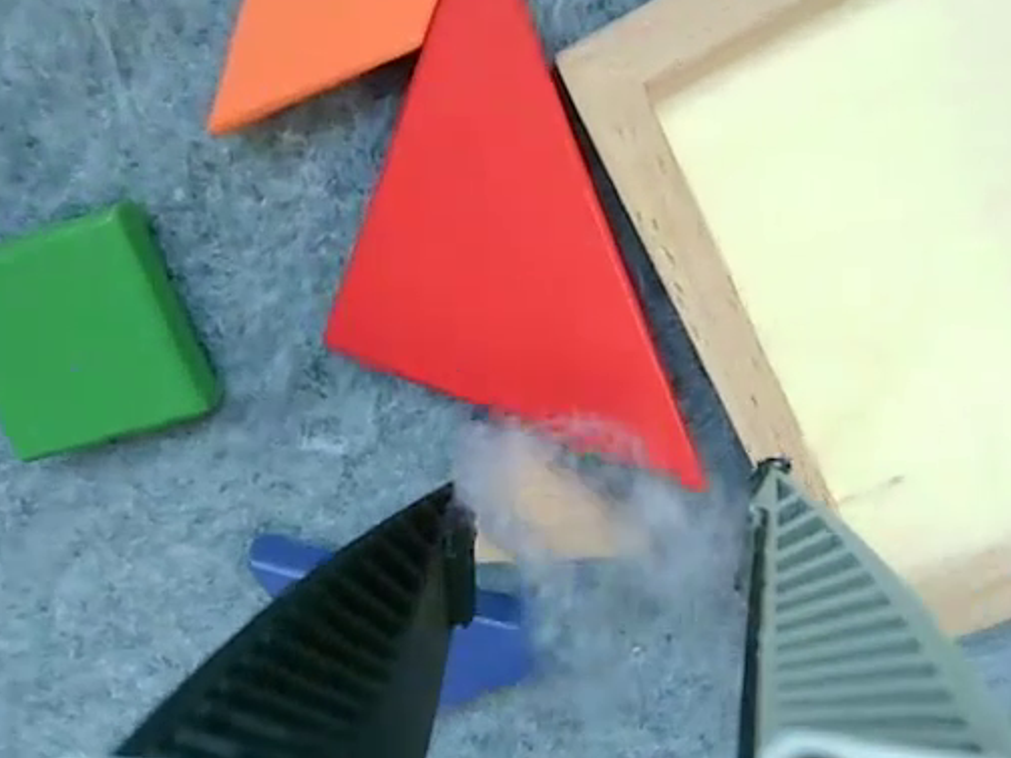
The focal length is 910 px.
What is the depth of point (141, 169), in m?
0.143
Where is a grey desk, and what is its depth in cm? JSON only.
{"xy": [39, 614], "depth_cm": 17.6}
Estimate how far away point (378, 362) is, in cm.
14.5
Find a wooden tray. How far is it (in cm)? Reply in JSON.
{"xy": [672, 232], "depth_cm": 13.5}
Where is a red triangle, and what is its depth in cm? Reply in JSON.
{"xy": [501, 232], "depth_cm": 13.6}
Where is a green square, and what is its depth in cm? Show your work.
Pixel: (69, 322)
Edge pixels: (39, 227), (105, 442)
Span in the image = √((105 - 39)² + (442 - 227)²) = 225 px
Real span ≈ 3.6 cm
Depth = focal length · real span / span in the image = 910 · 3.6 / 225 = 14.6 cm
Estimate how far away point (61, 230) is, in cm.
13.9
